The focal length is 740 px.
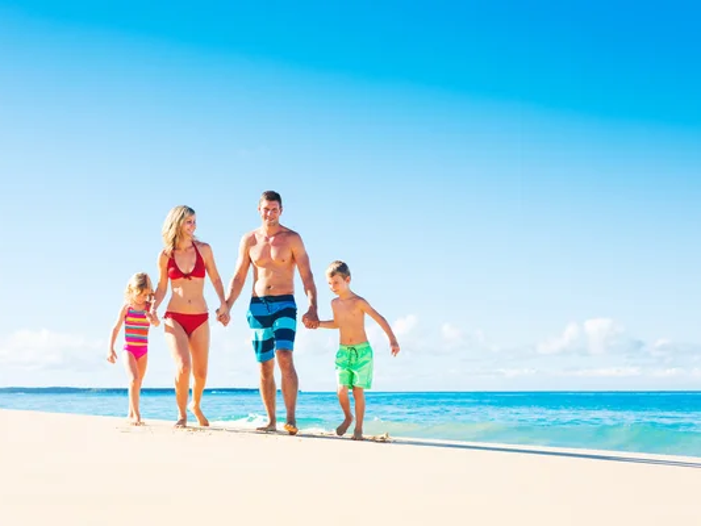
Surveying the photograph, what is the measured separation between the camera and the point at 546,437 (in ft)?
48.9

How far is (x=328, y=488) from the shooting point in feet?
13.0

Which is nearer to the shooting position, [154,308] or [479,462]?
[479,462]

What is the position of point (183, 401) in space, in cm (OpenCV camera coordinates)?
(-168, 139, 737)

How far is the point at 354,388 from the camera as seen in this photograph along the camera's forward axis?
7557 mm

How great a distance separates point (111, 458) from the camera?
188 inches

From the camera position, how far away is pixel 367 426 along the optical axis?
53.1 feet

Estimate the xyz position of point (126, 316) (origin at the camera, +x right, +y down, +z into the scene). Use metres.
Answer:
(-2.64, 0.63, 8.65)

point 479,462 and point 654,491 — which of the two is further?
point 479,462

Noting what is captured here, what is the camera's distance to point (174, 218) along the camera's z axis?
7.39 metres

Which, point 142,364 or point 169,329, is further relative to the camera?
point 142,364

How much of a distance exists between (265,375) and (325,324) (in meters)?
0.84

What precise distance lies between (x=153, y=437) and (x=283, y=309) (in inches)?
73.3

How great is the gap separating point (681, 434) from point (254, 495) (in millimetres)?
14800

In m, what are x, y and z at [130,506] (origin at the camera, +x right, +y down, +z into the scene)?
(-0.98, 1.09, 3.28)

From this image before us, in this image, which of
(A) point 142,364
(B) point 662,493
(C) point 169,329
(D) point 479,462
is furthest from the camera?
(A) point 142,364

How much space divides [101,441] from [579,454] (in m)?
4.43

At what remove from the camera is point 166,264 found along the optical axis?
7.38 m

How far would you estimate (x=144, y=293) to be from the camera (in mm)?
8728

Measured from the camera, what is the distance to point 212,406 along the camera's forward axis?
32869 millimetres

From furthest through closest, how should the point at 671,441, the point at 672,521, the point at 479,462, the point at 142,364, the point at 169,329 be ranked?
the point at 671,441 > the point at 142,364 > the point at 169,329 > the point at 479,462 > the point at 672,521

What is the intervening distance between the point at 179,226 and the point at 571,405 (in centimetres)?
3724

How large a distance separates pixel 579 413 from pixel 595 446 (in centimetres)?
1540
